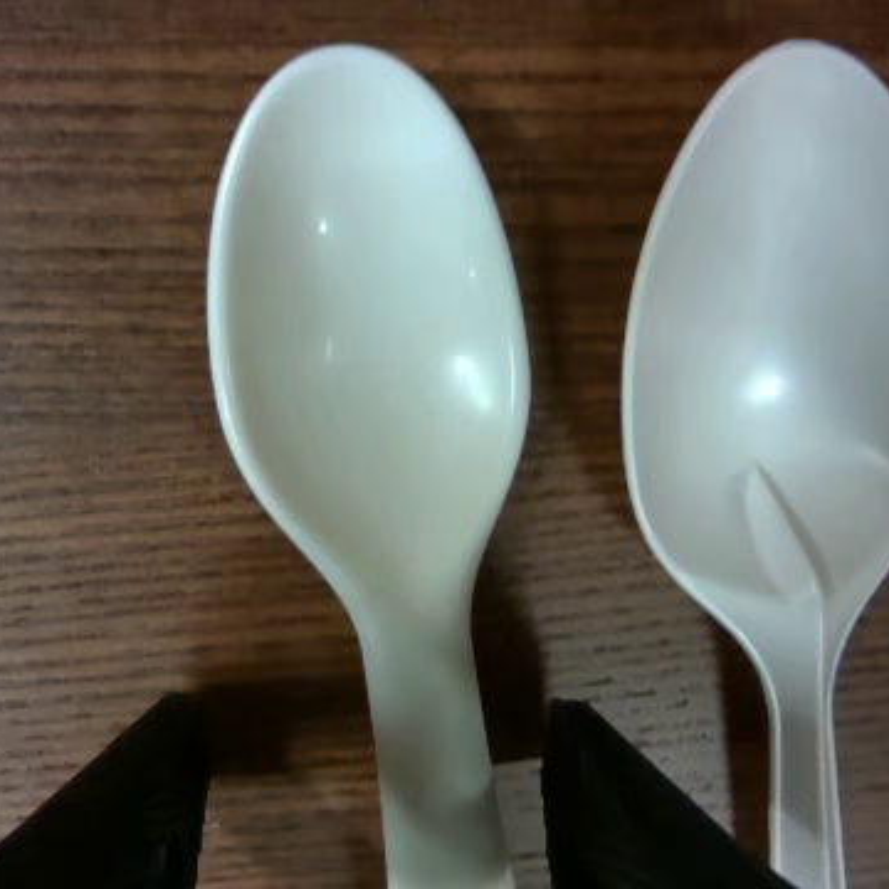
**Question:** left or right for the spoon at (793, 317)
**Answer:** For the spoon at (793, 317), it's right.

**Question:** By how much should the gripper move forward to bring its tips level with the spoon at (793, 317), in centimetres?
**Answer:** 1.0 centimetres along the approach axis.

